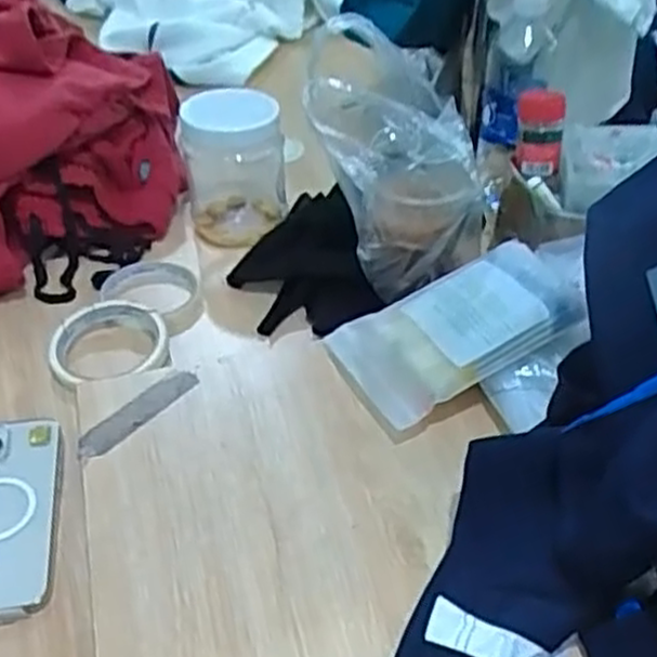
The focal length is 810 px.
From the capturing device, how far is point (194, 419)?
0.58 meters

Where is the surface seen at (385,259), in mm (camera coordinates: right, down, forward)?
(50, -59, 702)

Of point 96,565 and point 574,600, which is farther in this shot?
point 96,565

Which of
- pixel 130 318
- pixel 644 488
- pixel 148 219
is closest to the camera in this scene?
pixel 644 488

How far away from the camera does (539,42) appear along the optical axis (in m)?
0.80

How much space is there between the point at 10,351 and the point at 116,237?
0.16m

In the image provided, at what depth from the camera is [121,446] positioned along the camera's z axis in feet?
1.83

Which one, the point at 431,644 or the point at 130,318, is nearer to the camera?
the point at 431,644

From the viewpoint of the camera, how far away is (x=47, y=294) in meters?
0.75

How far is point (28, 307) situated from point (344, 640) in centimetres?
44.8

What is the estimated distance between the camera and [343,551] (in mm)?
487

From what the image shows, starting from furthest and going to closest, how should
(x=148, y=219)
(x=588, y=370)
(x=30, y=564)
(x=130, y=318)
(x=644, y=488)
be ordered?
(x=148, y=219) → (x=130, y=318) → (x=30, y=564) → (x=588, y=370) → (x=644, y=488)

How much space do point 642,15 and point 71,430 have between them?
0.62m

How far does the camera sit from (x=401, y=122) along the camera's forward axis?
2.045 feet

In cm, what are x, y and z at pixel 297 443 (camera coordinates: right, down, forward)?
(-2.1, 7.9, 55.6)

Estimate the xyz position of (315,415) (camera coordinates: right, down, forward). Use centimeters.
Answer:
(-0.9, 6.2, 57.7)

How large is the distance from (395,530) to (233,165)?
0.41 m

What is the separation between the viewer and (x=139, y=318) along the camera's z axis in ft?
2.33

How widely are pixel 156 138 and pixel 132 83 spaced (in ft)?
0.18

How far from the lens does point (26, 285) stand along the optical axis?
75.9cm

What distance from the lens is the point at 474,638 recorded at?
42.2 centimetres

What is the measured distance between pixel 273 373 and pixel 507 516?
9.02 inches

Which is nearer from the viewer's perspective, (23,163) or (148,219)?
(23,163)
